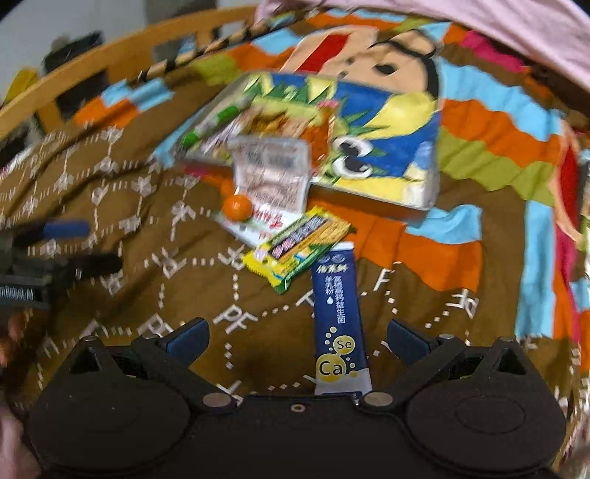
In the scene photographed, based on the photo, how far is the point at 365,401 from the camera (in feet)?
0.179

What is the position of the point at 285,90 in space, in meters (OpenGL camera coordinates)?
(-0.024, 0.289, -0.427)

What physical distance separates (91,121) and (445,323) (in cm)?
52.8

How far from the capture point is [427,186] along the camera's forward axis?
29.8 cm

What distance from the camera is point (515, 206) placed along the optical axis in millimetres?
267

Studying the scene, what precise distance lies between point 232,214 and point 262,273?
0.083 meters

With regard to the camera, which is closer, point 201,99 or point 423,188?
point 423,188

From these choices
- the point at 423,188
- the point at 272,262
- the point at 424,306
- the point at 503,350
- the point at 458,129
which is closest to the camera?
the point at 503,350

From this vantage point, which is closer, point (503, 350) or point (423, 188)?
point (503, 350)

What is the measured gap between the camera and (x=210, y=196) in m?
0.319

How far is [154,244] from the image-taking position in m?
0.253

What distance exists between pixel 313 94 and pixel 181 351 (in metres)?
0.451

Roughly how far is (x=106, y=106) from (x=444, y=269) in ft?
2.045

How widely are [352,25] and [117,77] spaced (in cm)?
53.6

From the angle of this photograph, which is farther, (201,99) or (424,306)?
(201,99)

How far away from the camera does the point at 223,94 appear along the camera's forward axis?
0.406 meters

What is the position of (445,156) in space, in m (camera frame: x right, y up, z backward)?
(0.205, 0.136, -0.330)

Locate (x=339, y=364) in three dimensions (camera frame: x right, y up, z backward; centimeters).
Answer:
(2.9, -7.9, -18.3)

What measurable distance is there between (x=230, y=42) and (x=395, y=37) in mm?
368

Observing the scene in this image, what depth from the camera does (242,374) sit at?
7.58 inches

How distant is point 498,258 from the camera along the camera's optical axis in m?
0.228

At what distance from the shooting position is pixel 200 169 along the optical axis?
338mm

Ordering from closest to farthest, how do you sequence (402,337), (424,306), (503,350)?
(503,350) → (402,337) → (424,306)
